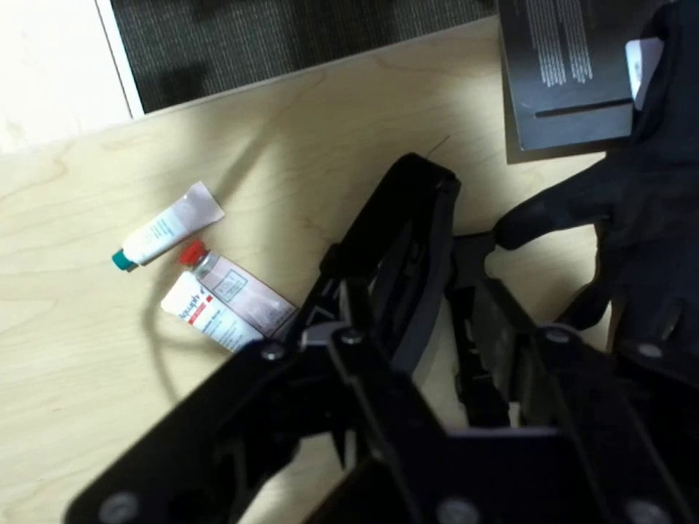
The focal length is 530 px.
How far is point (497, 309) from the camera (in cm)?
15.4
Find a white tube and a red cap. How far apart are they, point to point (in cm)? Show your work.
White tube: at (195, 212), depth ≈ 31.4 cm
Red cap: at (191, 253), depth ≈ 30.8 cm
Difference in the image plane ≈ 2.5 cm
Depth difference = 31.4 - 30.8 = 0.6 cm
Distance = √(difference in the image plane² + depth difference²) = √(2.5² + 0.6²) = 2.6 cm
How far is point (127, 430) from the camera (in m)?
0.36
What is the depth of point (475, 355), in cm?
32.5
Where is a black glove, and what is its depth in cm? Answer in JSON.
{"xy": [684, 199], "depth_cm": 27.8}
